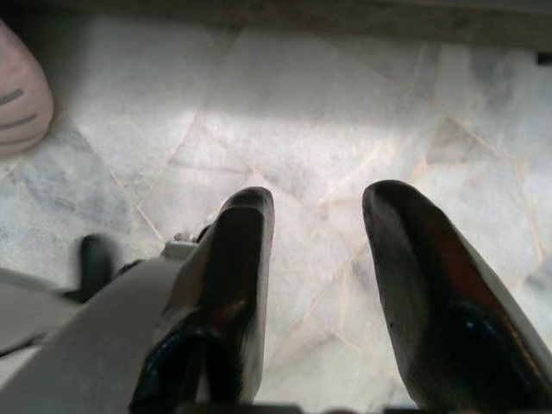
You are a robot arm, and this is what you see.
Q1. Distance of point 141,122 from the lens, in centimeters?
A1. ~62.5 cm

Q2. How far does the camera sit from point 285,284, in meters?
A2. ~0.639 m

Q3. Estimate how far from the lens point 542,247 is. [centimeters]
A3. ~65.9 cm

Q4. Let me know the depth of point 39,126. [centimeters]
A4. ~57.2 cm

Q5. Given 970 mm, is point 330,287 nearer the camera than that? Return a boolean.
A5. True

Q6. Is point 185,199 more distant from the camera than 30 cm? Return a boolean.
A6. True

